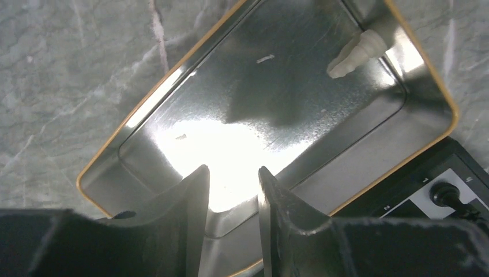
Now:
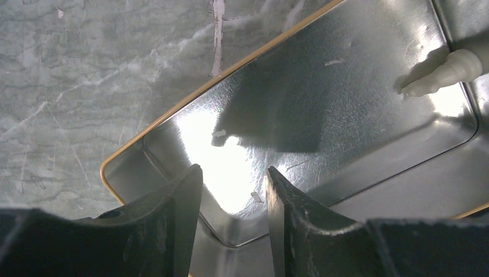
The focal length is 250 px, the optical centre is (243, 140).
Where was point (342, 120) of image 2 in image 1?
[285, 108]
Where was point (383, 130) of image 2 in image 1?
[323, 110]
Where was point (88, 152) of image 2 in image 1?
[76, 173]
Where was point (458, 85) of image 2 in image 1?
[376, 60]
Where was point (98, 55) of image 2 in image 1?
[67, 88]
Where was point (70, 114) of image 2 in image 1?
[54, 143]
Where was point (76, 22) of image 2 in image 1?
[44, 64]
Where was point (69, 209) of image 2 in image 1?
hidden
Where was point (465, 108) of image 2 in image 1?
[390, 80]
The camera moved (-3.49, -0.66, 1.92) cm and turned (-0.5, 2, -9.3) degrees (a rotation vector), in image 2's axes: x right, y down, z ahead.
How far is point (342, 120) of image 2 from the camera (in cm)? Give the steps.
In image 1: (285, 108)
Lens distortion: small
Without the rotation = (285, 108) rotated by (0.5, -2, 9.3) degrees = (281, 112)
Shift in x = 281 - 342 = -61 px
Pixels from centre = 281 - 243 = 38 px
Depth = (focal length · move right - pixels from centre · move ahead) / shift = (250 · (-3.49) - 38 · 1.92) / (-61) = (-872.5 - 72.96) / (-61) = -945.46 / (-61) = 15.5 cm
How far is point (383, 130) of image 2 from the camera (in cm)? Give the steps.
In image 1: (323, 110)
Lens distortion: small
Without the rotation = (323, 110) rotated by (0.5, -2, 9.3) degrees = (317, 121)
Shift in x = 317 - 383 = -66 px
Pixels from centre = 317 - 243 = 74 px
Depth = (focal length · move right - pixels from centre · move ahead) / shift = (250 · (-3.49) - 74 · 1.92) / (-66) = (-872.5 - 142.08) / (-66) = -1014.58 / (-66) = 15.4 cm
